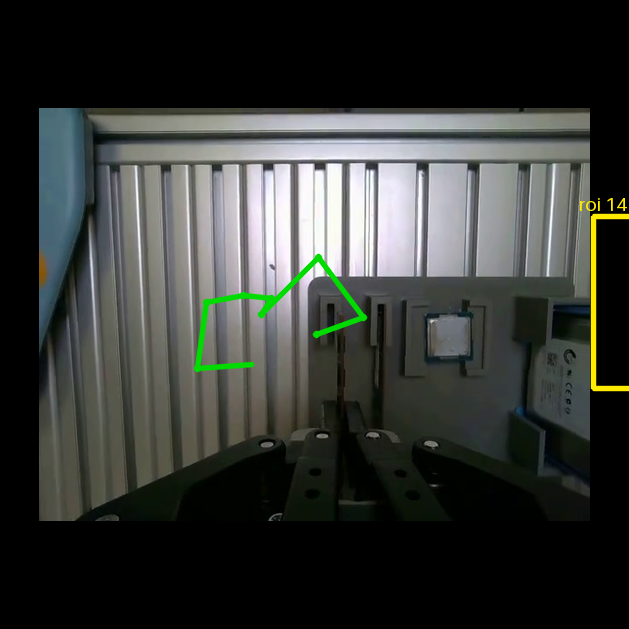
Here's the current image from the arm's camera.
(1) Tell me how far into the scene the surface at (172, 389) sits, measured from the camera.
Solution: 277 millimeters
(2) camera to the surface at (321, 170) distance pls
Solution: 261 millimeters
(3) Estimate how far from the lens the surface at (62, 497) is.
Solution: 286 millimeters
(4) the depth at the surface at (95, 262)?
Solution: 267 millimeters
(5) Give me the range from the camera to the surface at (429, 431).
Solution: 270 millimeters
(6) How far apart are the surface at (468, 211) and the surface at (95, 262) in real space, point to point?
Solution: 297 millimeters
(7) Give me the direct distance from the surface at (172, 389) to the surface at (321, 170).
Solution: 211 millimeters
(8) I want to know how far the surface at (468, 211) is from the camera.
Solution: 263 millimeters
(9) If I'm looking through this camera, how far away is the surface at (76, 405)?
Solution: 279 millimeters
